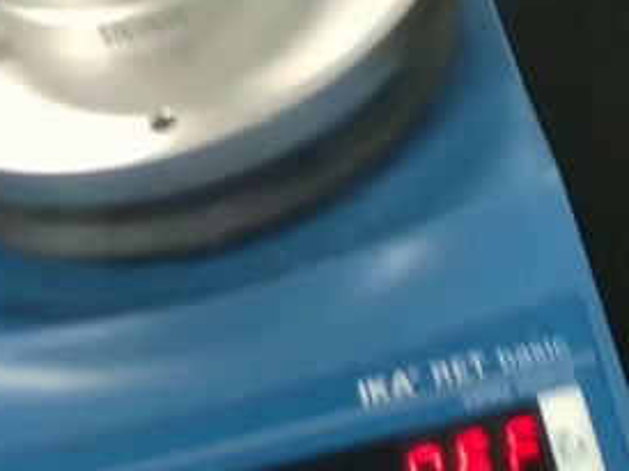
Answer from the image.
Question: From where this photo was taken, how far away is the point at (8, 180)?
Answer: About 30.2 cm.

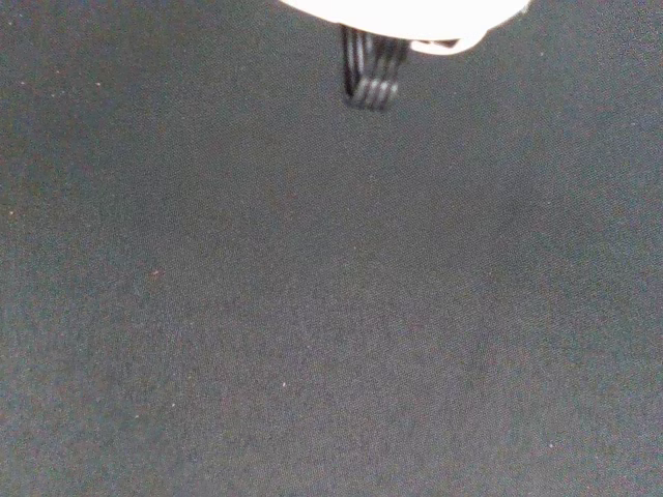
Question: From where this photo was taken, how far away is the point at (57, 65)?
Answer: About 23.0 cm.

